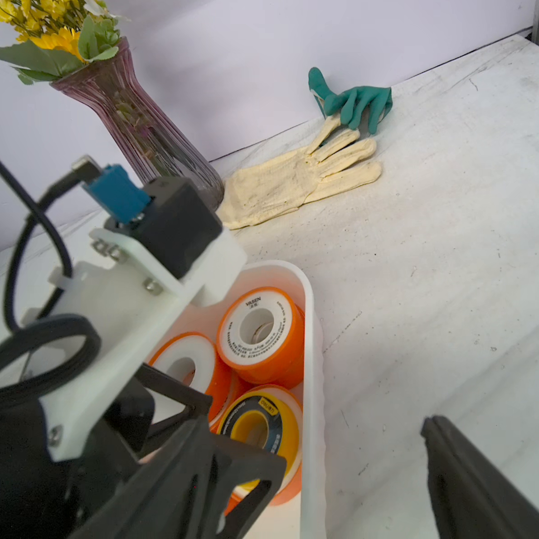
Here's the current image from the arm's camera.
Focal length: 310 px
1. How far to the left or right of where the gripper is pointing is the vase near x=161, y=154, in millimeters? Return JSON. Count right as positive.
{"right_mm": -206}
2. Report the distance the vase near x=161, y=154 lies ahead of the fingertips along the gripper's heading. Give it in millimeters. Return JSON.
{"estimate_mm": 362}
